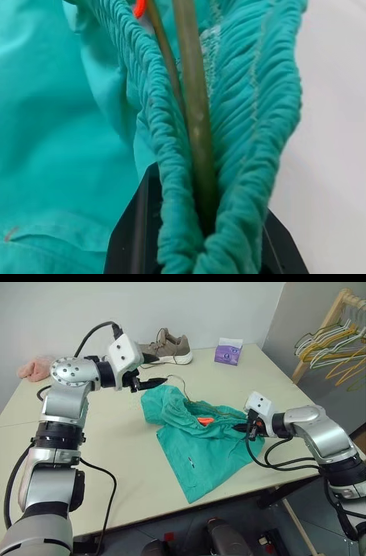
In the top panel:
Query: What depth does the camera see the spot at pixel (295,4) at in cm?
Result: roughly 8.2 cm
Query: Report the depth value at the spot at pixel (23,73). Report lengths in cm.
Result: roughly 16.8 cm
Query: is the spot at pixel (260,77) nearer to camera compared to the spot at pixel (2,116)
Yes or no?
Result: yes
Query: How much is the distance from the spot at pixel (147,67) to the spot at pixel (260,77) in cm?
Result: roughly 2.8 cm
Query: what is distance of the spot at pixel (286,102) to the camera
Report lengths in cm.
Result: roughly 6.7 cm
Query: Give me the direct distance from the spot at pixel (295,4) to the spot at pixel (23,73). Report lengths in cm.
Result: roughly 14.5 cm
